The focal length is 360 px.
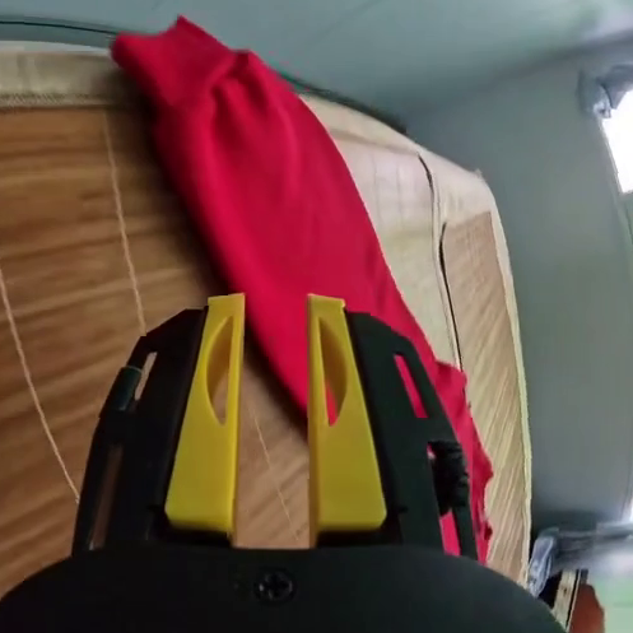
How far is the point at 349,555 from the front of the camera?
0.170ft

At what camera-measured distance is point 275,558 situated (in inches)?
1.98

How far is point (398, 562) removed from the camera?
0.168 feet

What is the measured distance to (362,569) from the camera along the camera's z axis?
5.0cm

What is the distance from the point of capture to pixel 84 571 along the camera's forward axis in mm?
42
